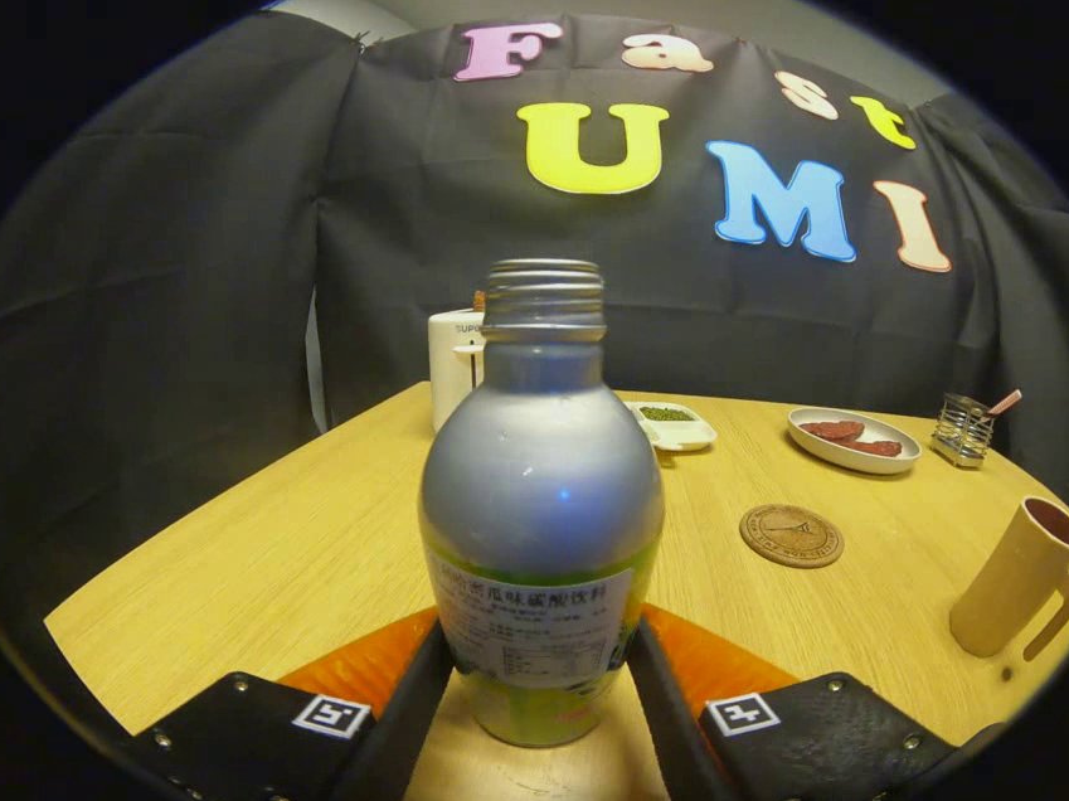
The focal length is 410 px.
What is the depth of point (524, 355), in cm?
8.6
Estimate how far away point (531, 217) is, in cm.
68.5
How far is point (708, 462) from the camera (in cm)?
42.5
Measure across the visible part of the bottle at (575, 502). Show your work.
True span ≈ 5.6 cm
Edges: (419, 502), (662, 502)
Apparent span = 662 − 419 = 243 px
